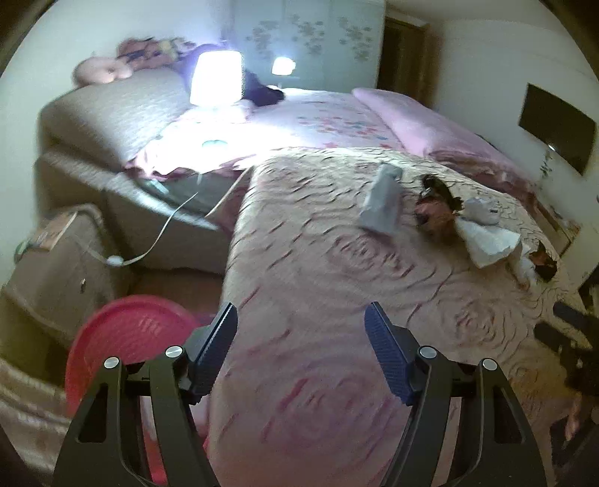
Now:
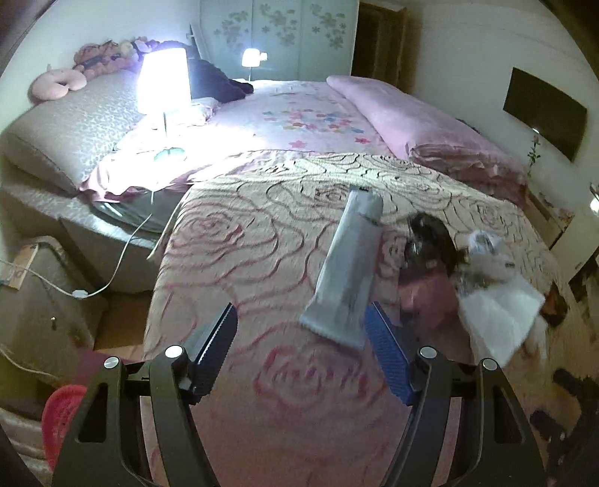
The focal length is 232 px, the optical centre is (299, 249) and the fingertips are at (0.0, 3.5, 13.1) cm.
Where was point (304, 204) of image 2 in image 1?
[349, 170]
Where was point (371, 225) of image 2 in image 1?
[395, 181]
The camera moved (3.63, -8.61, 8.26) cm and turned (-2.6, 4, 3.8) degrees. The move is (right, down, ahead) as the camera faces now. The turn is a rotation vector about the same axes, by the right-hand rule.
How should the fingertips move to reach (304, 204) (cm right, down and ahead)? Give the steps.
In image 1: (349, 170)
Lens distortion: too large to triangulate
Depth ≈ 23.3 cm
Right of the camera = (x - centre x) * depth / focal length = (304 - 299) * 23.3 / 232 = 0.5 cm
Down from the camera = (y - centre y) * depth / focal length = (204 - 249) * 23.3 / 232 = -4.5 cm
Offset = (right, down, depth) - fingertips = (0.5, -4.5, 23.3) - (0.0, 3.5, 13.1) = (0.5, -8.0, 10.2) cm
Between the fingers? no
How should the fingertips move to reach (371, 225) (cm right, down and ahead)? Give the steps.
In image 1: (395, 181)
Lens distortion: too large to triangulate
Depth ≈ 19.1 cm
Right of the camera ≈ 6.2 cm
Down from the camera ≈ -2.1 cm
Offset = (right, down, depth) - fingertips = (6.2, -2.1, 19.1) - (0.0, 3.5, 13.1) = (6.2, -5.6, 6.0) cm
Between the fingers? no
